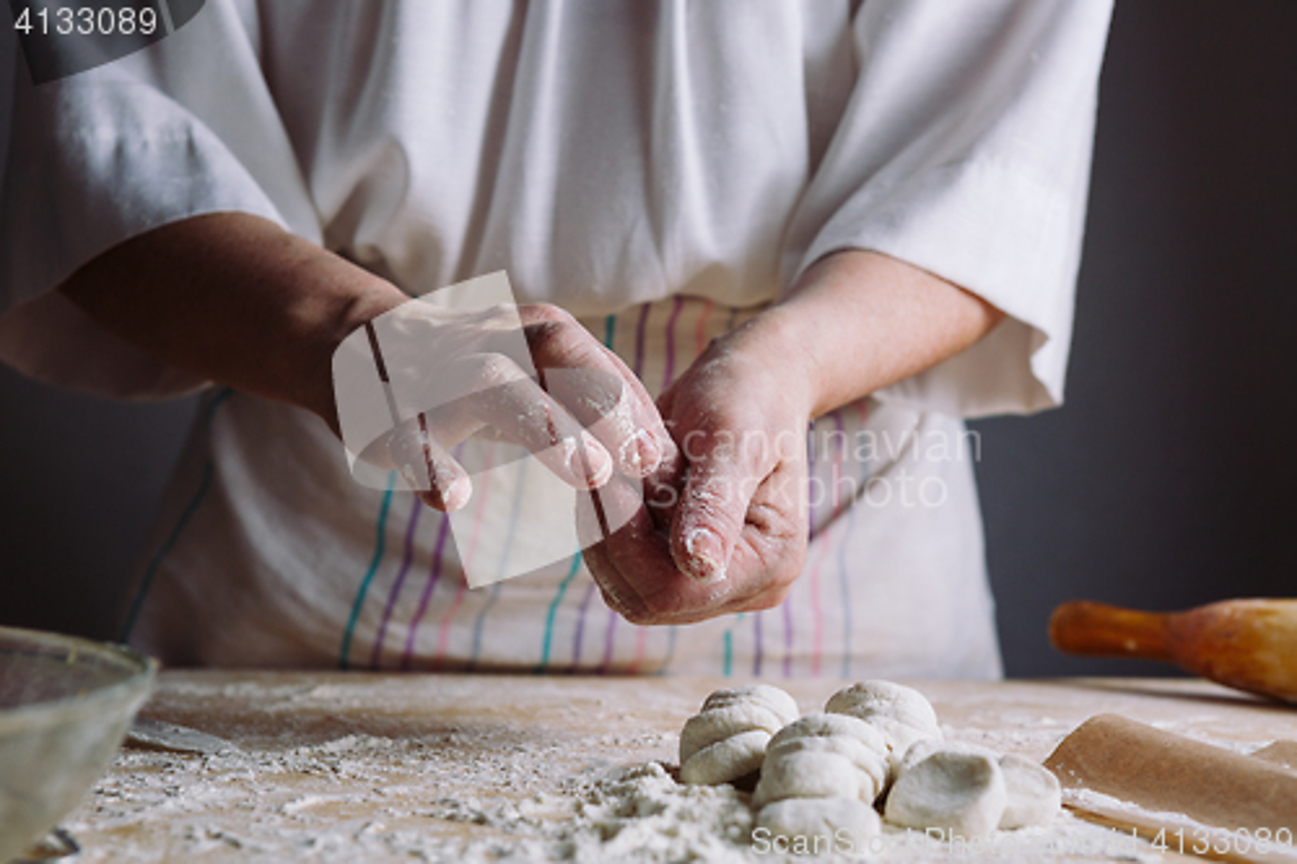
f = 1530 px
Pixel (675, 97) is how far from the camera? I need it in cm.
Answer: 111.1
In terms of depth, which comes first from the camera: the raw dumpling located at (732, 732) or pixel (437, 27)?
Answer: raw dumpling located at (732, 732)
Where along the depth axis is pixel (566, 255), counting from the camera? I need it in cm.
Answer: 111.7
What's the depth of pixel (333, 99) in this frame? I need it in cm.
Answer: 112.6
What is the distance between pixel (333, 99) and the raw dumpling located at (732, 732), measured point to point? I need it in cm.
Answer: 60.7
Give an estimate of the distance between pixel (675, 97) and pixel (566, 255). I need it in cm.
Answer: 13.9
